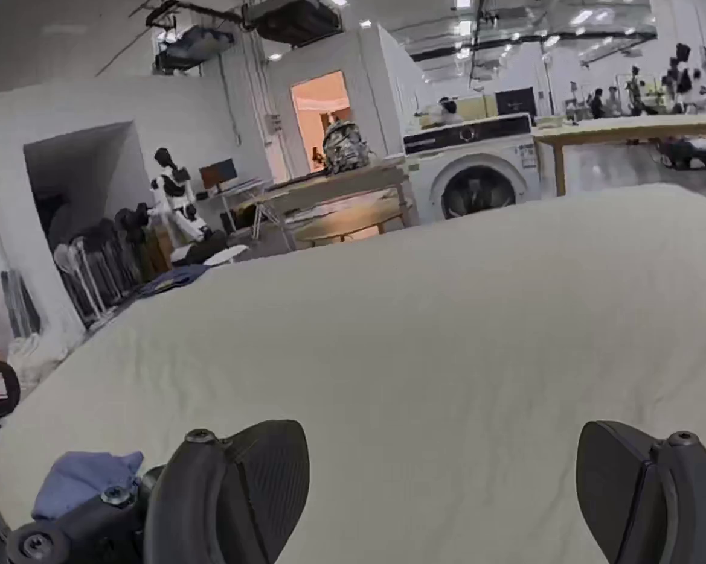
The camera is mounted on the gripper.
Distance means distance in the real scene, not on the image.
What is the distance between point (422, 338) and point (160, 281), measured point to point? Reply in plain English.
Roughly 1.20 metres in a straight line.

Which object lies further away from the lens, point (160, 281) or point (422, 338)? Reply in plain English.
Point (160, 281) is further away.

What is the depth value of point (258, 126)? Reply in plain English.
About 5.95 metres from the camera.

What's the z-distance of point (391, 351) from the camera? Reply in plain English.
Maybe 0.50 metres.

